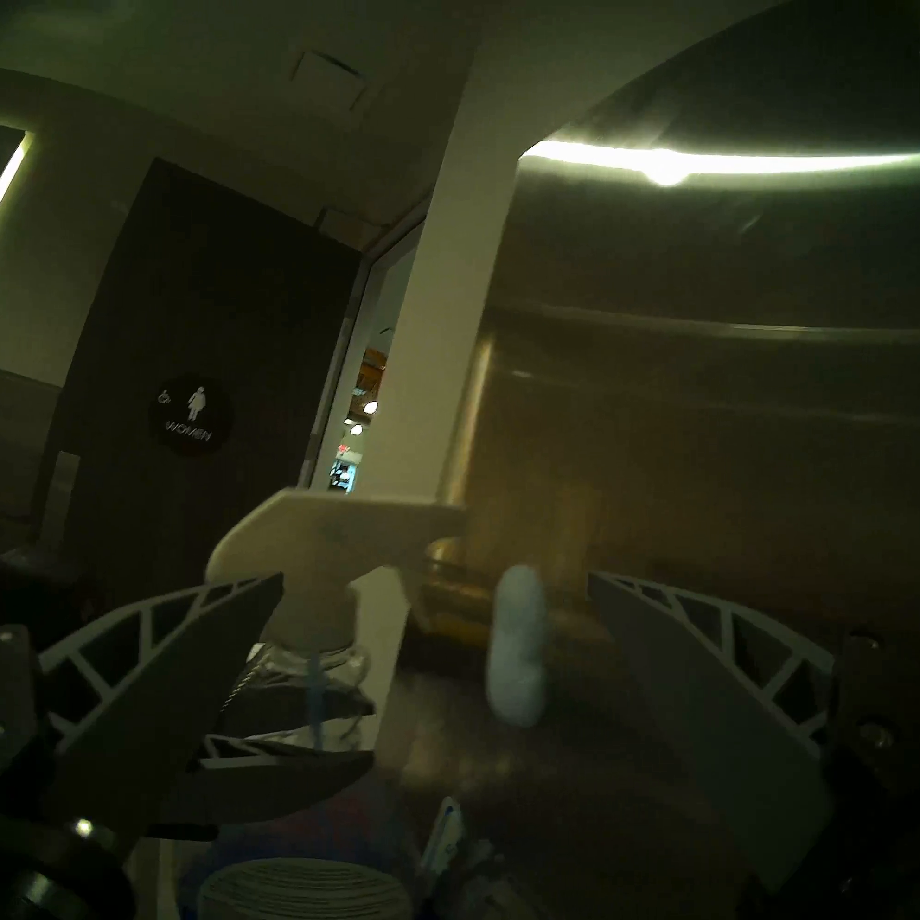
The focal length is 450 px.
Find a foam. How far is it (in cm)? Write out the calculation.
Location: (518, 649)
Edge pixels: (513, 726), (520, 564)
Size in the image = √((520 − 513)² + (726 − 564)²) = 162 px
Real size ≈ 7.0 cm
Depth = focal length × real size / size in the image = 450 × 7.0 / 162 = 19.4 cm
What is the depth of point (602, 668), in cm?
15.8
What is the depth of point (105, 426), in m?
1.461
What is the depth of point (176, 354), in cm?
157.6
